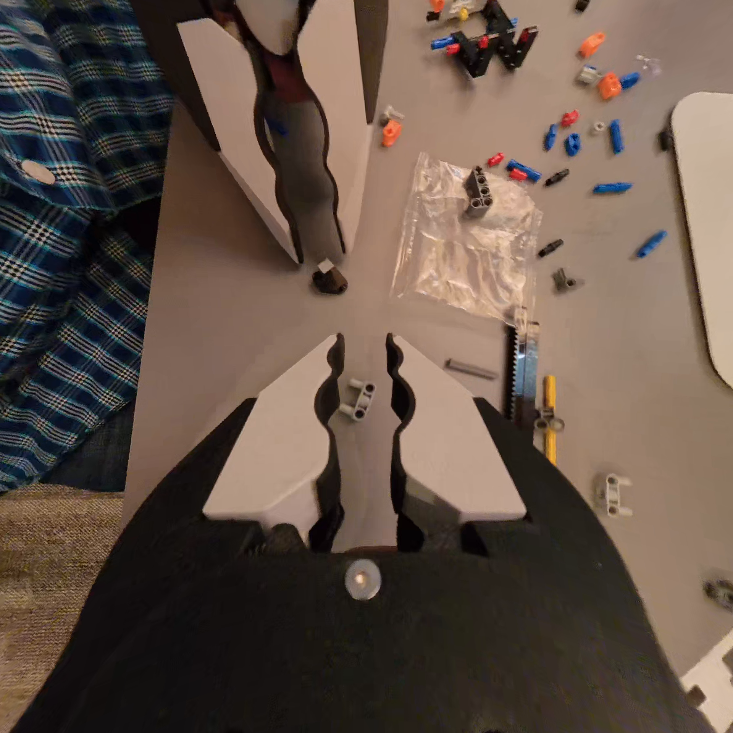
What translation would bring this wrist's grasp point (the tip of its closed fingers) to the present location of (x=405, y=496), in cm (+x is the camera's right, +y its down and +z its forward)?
(0.9, 4.6, -7.9)

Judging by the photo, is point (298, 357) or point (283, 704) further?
point (298, 357)

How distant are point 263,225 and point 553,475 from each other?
0.671ft

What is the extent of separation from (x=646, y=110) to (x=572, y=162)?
0.08 metres

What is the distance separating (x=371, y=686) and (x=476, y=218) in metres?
0.23

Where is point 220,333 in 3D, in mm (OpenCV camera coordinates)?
(-89, -20, 186)

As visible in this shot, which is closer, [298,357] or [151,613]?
[151,613]

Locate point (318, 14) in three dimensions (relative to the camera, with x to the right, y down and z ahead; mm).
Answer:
(-18, -135, 118)

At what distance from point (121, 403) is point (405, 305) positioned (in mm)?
207

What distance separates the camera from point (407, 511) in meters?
0.08

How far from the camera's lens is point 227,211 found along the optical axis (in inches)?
7.83

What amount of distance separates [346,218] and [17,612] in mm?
1234

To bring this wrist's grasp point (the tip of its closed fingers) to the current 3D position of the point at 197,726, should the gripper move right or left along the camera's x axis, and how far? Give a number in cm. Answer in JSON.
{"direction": "left", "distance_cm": 2.1}

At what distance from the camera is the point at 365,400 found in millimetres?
176

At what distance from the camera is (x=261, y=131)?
0.479ft

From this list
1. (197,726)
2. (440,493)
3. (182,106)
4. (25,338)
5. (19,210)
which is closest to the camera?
(197,726)

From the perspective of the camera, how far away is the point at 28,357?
179 mm

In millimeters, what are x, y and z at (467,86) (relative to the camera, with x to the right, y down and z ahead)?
(74, -204, 224)

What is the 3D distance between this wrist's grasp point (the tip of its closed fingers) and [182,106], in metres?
0.21

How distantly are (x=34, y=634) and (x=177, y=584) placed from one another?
1211 millimetres

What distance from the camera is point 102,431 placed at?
0.721ft

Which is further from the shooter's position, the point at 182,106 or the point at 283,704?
the point at 182,106

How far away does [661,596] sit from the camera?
0.568 ft

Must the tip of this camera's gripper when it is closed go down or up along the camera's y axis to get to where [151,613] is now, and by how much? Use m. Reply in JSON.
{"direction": "down", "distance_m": 0.051}

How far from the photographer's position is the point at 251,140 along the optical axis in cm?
14.1

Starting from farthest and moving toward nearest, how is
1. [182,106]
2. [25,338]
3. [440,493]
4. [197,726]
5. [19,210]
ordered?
[182,106], [25,338], [19,210], [440,493], [197,726]

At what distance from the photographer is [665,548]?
17.7 cm
